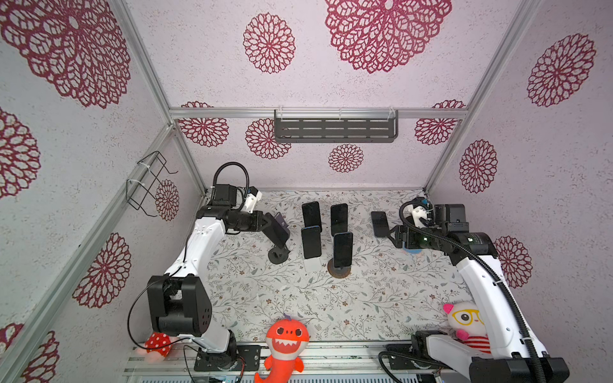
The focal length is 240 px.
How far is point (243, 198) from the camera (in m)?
0.750
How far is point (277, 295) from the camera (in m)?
0.886
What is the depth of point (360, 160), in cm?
116.4
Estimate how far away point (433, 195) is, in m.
1.267
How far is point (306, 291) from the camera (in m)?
0.897
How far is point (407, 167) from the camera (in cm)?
119.0
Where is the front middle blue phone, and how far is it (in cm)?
(311, 236), 88.0 cm
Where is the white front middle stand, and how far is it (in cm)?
(313, 265), 95.8 cm
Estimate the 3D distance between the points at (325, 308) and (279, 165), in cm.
68.8
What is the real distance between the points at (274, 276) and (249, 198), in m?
0.344
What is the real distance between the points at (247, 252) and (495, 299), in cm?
82.0
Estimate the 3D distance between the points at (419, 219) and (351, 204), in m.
0.523
